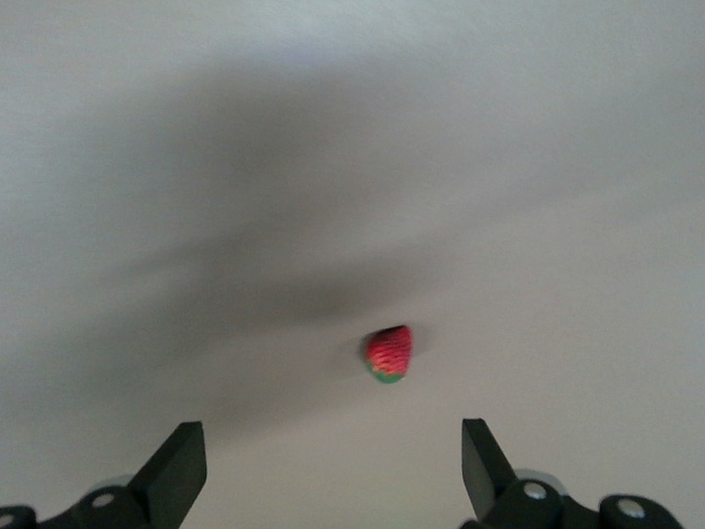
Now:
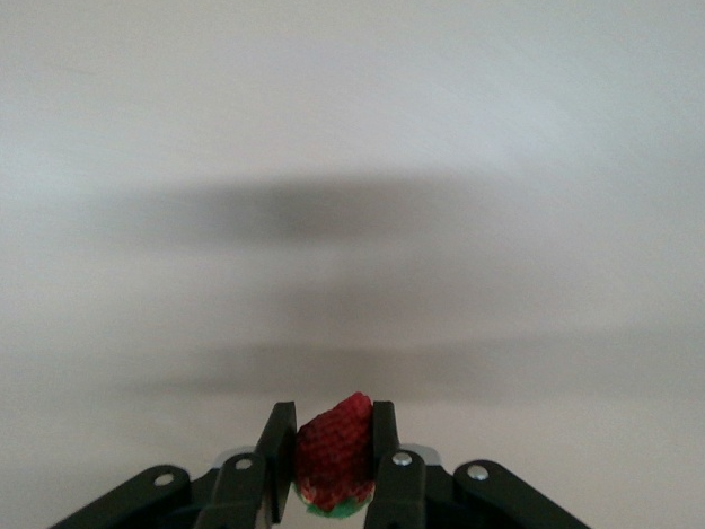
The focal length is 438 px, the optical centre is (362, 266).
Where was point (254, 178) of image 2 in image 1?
out of view
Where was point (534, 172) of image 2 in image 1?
[167, 71]
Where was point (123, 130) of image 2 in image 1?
out of view
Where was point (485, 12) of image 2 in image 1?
out of view
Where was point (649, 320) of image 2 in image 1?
[322, 166]
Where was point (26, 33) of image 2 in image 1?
out of view
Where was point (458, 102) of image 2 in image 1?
[67, 26]
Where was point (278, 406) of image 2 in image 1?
on the gripper
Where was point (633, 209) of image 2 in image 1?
[264, 77]
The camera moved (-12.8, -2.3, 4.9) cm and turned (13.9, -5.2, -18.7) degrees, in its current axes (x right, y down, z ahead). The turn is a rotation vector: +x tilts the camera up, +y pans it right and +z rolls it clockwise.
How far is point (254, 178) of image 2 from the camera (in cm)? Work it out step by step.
In image 1: out of view, so can't triangulate
Estimated depth ≈ 21.2 cm
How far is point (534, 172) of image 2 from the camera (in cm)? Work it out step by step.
In image 1: (167, 71)
Lens distortion: small
Corrected for the turn = (167, 71) rotated by (-13.9, 5.2, 18.7) degrees = (274, 151)
Disparity in x = 274 - 534 = -260 px
Pixels from centre = 274 - 362 = -88 px
Depth = (focal length * move right - pixels from centre * move ahead) / disparity = (438 * (-12.8) - (-88) * 4.9) / (-260) = (-5606.4 - (-431.2)) / (-260) = -5175.2 / (-260) = 19.9 cm
